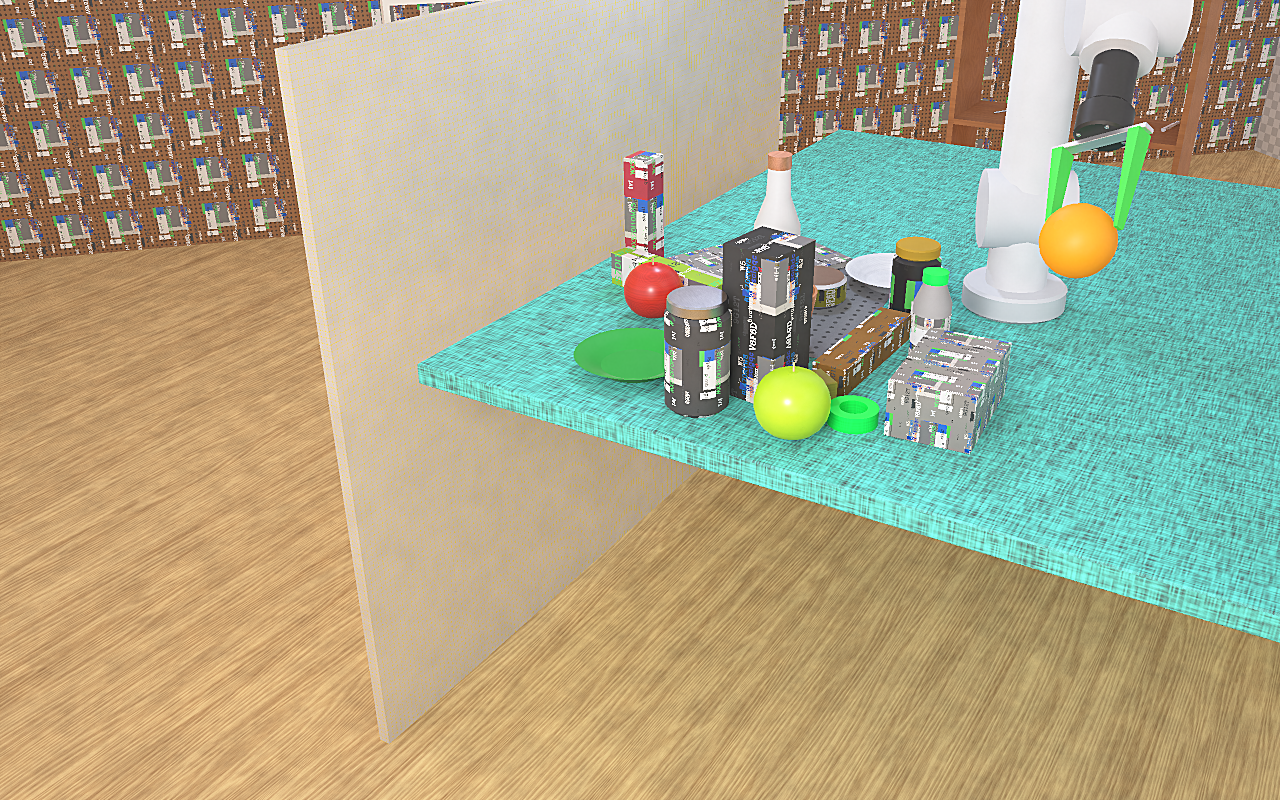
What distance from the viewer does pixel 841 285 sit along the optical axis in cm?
161.5

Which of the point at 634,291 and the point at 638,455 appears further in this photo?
the point at 638,455

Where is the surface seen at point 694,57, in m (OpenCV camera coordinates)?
(0.100, -0.631, 2.175)

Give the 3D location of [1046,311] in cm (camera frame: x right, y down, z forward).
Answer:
(53.7, -11.7, 156.0)

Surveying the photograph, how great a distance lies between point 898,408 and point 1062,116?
1.562 feet

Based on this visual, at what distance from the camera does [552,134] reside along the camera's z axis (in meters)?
1.857

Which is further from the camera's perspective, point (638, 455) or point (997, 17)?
point (997, 17)

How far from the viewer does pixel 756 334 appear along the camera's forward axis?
1.336 meters

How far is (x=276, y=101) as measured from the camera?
3811 mm

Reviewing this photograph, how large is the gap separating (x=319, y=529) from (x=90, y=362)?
3.761 feet

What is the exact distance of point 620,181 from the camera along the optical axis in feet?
6.756

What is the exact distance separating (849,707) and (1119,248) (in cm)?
84.4

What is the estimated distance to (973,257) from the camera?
5.877 feet

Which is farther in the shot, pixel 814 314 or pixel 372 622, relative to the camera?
pixel 372 622

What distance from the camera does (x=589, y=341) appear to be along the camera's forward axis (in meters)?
1.497

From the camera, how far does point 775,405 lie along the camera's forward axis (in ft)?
4.132

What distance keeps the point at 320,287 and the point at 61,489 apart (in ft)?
4.593
